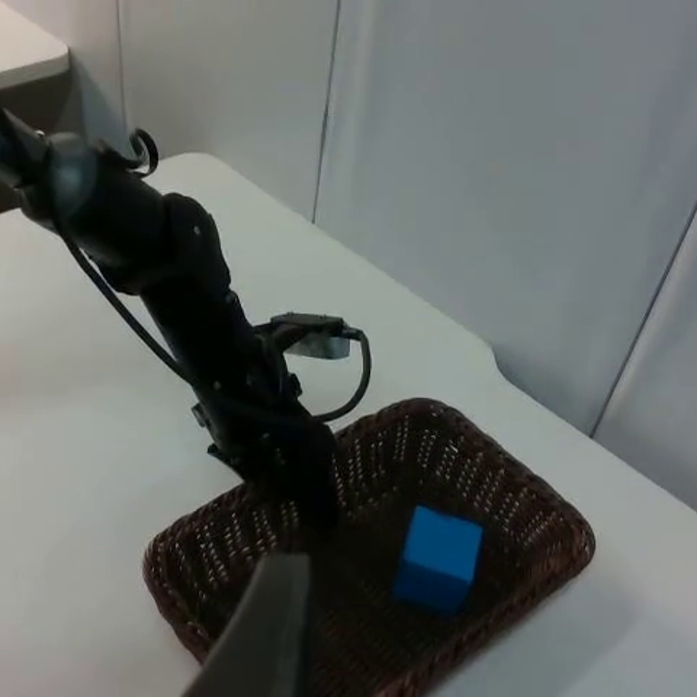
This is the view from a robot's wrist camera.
Can I get the width of the small blue block at (434, 580)?
[a] 4.0 inches [b] 2.0 inches
b
Looking at this photo, what's the depth of the small blue block at (434, 580)?
[a] 13.7 inches [b] 4.2 inches [c] 24.7 inches [d] 7.6 inches
c
